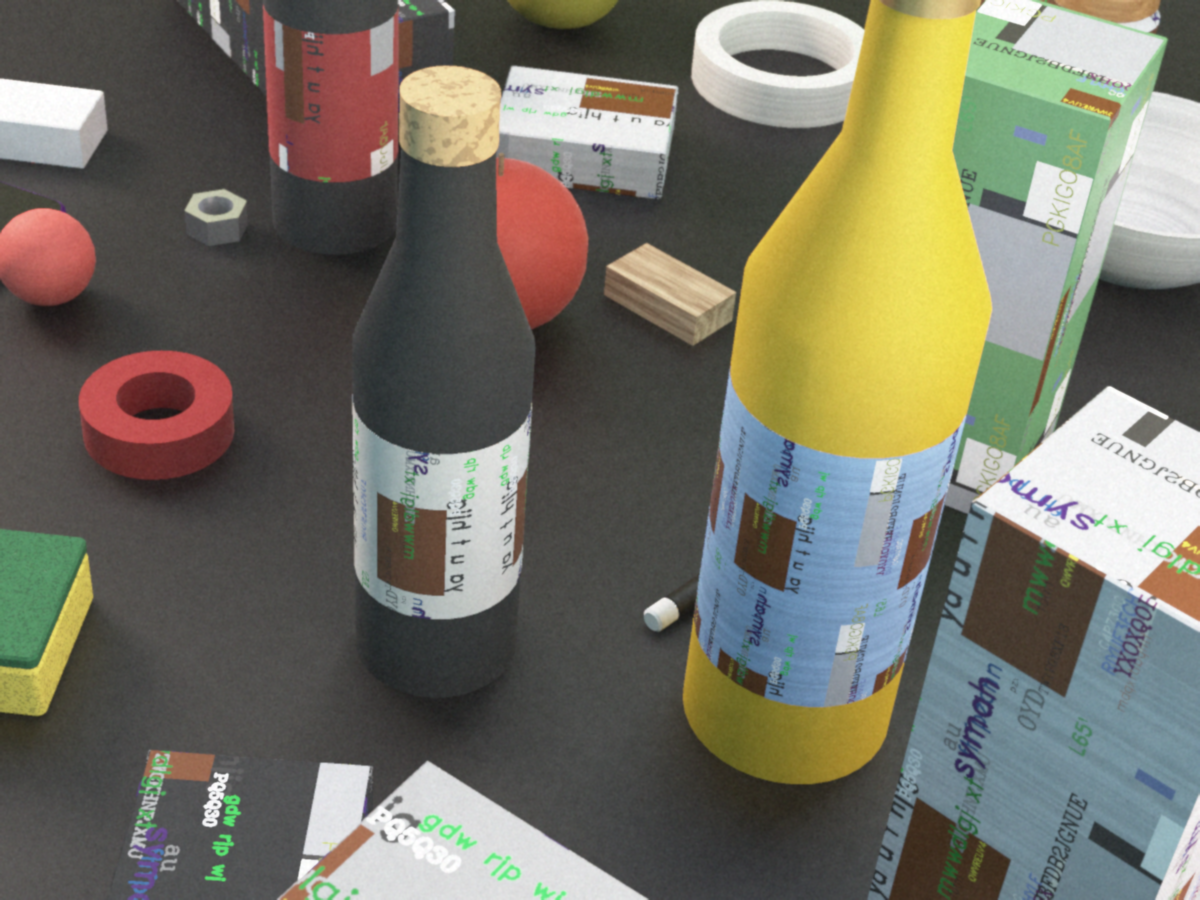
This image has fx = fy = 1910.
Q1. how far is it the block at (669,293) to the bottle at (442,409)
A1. 0.283 metres

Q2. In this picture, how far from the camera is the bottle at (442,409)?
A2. 0.606 metres

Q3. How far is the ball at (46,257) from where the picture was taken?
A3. 0.827 metres

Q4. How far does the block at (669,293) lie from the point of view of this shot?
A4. 0.871 metres

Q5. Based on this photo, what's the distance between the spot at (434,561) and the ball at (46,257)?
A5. 0.284 metres

